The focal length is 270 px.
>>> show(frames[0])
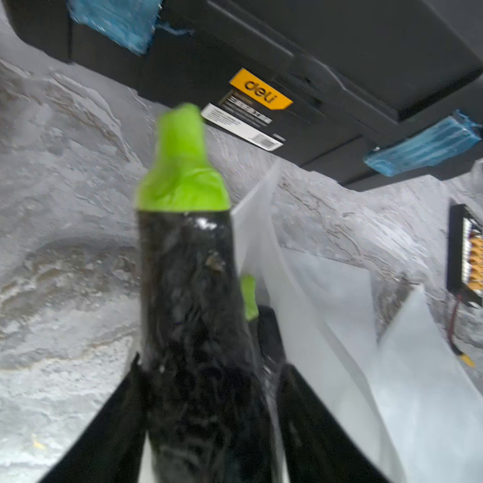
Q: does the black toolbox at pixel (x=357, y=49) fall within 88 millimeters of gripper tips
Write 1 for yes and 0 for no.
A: 0
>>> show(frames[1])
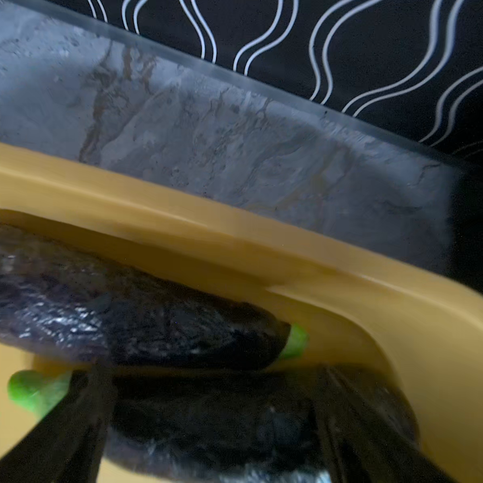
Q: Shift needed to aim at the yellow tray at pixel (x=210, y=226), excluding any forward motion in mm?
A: Slide 1 millimeter to the left and 56 millimeters up.
